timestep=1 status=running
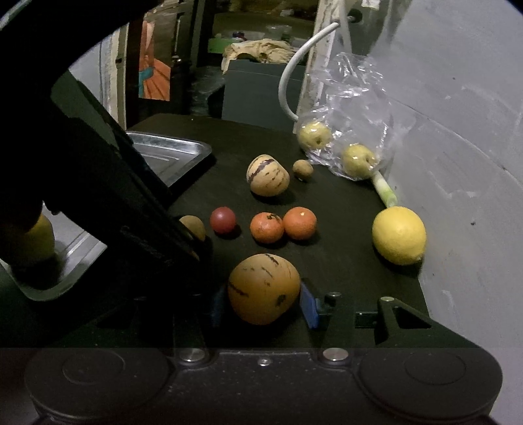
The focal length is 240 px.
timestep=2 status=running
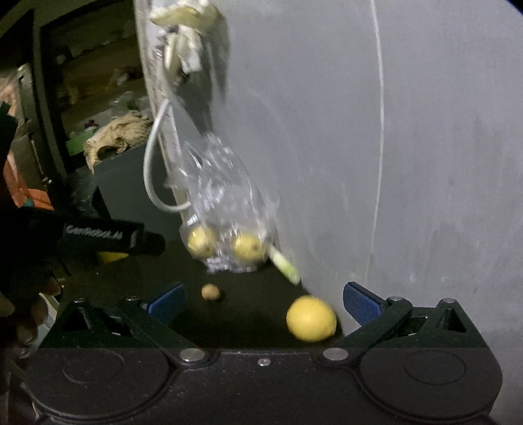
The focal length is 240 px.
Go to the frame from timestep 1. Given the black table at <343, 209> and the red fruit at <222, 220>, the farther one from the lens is the black table.
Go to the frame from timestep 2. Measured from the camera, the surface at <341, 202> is 21.7 cm away.
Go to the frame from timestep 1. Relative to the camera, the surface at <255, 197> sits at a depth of 28.1 cm.
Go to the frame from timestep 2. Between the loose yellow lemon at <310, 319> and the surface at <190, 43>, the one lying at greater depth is the surface at <190, 43>.
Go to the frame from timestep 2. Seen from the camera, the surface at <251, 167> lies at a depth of 41.4 cm.
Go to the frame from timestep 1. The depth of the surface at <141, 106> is 156.5 cm.
